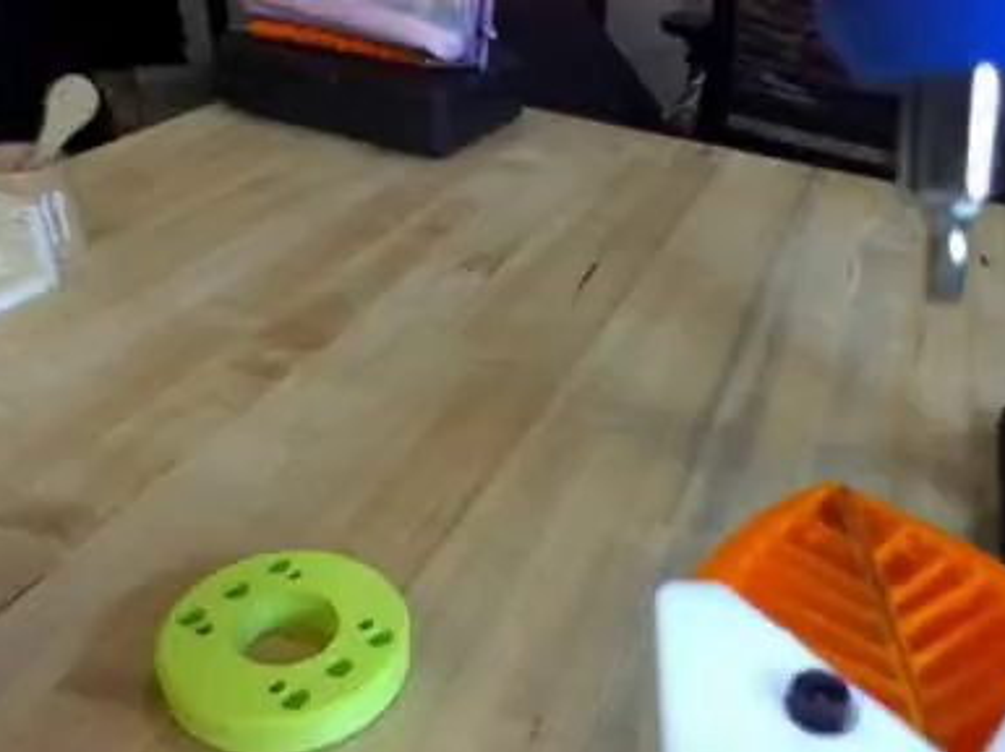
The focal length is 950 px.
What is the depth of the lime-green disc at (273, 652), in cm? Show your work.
True span ≈ 8.7 cm
Edge pixels: (157, 652), (408, 652)
Span in the image = 408 − 157 = 251 px
Depth = focal length × true span / span in the image = 950 × 8.7 / 251 = 32.9 cm
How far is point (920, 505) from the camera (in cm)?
48.8
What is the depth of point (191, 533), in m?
0.413
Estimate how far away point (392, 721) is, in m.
0.344
